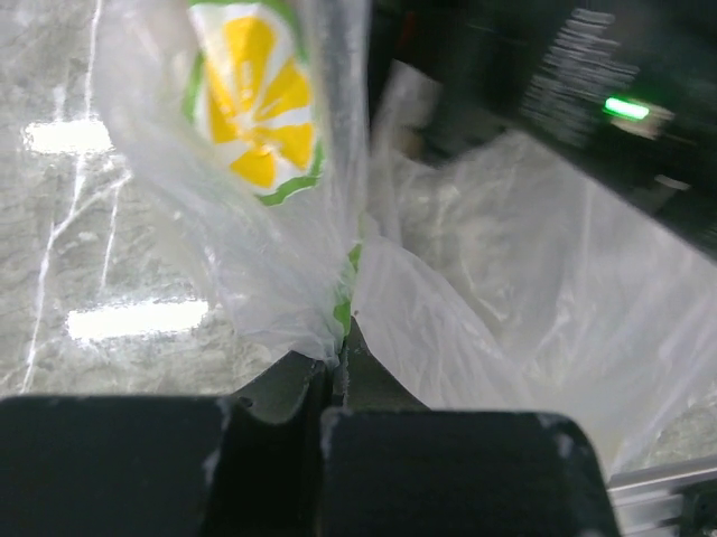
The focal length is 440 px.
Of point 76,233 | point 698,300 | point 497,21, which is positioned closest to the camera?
point 497,21

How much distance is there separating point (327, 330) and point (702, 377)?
1.203ft

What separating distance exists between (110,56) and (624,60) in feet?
0.772

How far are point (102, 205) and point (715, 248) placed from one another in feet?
0.868

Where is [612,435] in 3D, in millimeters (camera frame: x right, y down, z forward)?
(199, 128, 338)

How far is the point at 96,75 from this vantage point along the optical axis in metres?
0.225

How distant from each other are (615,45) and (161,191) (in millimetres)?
218

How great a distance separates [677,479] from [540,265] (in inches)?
9.30

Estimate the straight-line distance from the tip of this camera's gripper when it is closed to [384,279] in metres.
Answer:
0.132

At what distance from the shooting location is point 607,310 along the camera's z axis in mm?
315

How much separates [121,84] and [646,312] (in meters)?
0.375

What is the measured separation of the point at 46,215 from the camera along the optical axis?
0.233 meters

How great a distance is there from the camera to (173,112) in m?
0.231

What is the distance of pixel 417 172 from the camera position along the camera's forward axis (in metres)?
0.269

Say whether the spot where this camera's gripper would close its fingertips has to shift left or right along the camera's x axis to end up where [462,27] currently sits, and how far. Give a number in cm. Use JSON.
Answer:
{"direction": "right", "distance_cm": 3.4}

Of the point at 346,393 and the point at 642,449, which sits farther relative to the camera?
the point at 642,449

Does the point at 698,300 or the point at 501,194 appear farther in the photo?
the point at 698,300

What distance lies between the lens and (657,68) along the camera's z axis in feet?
0.326

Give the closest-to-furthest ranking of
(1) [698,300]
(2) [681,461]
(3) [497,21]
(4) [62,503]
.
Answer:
(4) [62,503] → (3) [497,21] → (1) [698,300] → (2) [681,461]

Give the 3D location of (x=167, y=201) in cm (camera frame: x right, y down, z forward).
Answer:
(-10.5, -3.9, 24.2)

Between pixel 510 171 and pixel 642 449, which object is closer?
pixel 510 171

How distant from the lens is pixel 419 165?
268 millimetres

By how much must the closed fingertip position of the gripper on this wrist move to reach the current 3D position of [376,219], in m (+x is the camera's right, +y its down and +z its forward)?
(0.018, -0.049, 0.120)

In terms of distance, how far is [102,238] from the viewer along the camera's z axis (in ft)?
0.789

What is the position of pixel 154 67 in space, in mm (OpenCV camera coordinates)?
(-107, -107, 228)

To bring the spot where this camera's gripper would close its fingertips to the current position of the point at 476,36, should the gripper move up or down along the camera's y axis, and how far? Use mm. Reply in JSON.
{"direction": "up", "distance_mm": 80}

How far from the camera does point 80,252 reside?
0.239 metres
